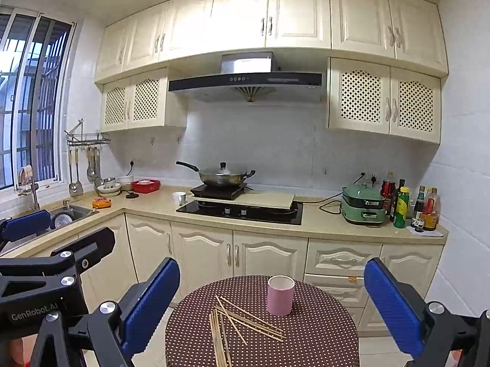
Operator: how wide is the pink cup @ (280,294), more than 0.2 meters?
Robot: nope
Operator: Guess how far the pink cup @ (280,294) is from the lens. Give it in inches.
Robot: 24.2 inches
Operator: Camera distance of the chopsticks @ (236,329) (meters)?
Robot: 0.571 meters
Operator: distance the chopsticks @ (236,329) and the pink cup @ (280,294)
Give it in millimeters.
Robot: 164 millimeters
